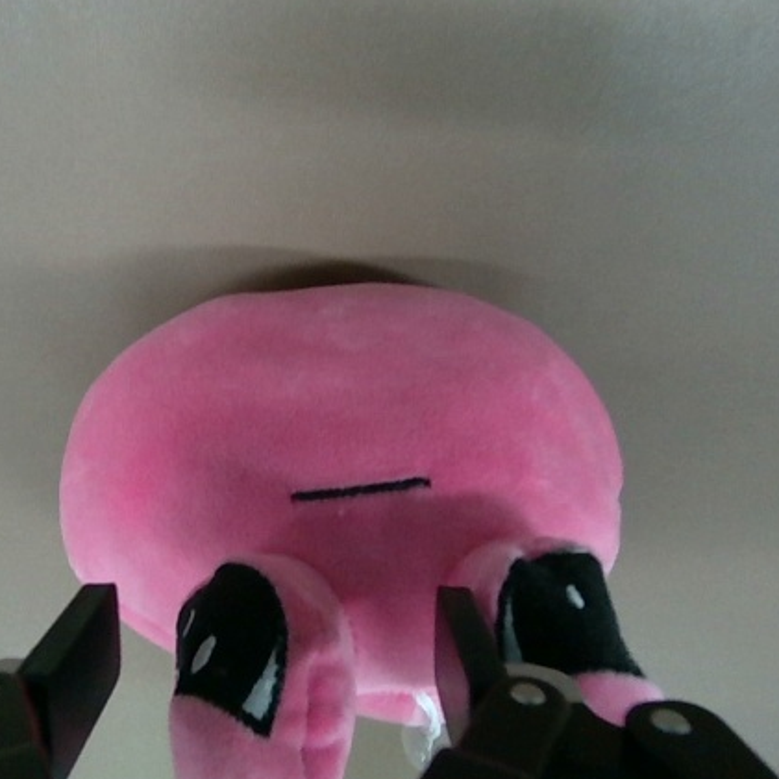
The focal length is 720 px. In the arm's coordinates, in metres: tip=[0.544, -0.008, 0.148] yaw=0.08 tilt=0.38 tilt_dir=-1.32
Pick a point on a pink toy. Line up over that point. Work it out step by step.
Pink toy: at (291, 463)
Spot straight below the gripper: (275, 641)
Error right in the picture ~ 0.006 m
Error up in the picture ~ 0.027 m
Picture right, in the arm's axes = (cos(yaw), sin(yaw)) = (cos(0.08), sin(0.08)) = (0.997, 0.080)
Picture up, in the arm's axes = (-sin(yaw), cos(yaw)) = (-0.080, 0.997)
Move = error right * picture right + error up * picture up = 0.006 * (0.997, 0.080) + 0.027 * (-0.080, 0.997) = (0.004, 0.027) m
Goal = tip + move = (0.544, -0.008) + (0.004, 0.027) = (0.548, 0.019) m
Length of the move = sqrt(0.004**2 + 0.027**2) = 0.027 m
Lined up already (within 0.02 m)? 0.027 >= 0.02, so no
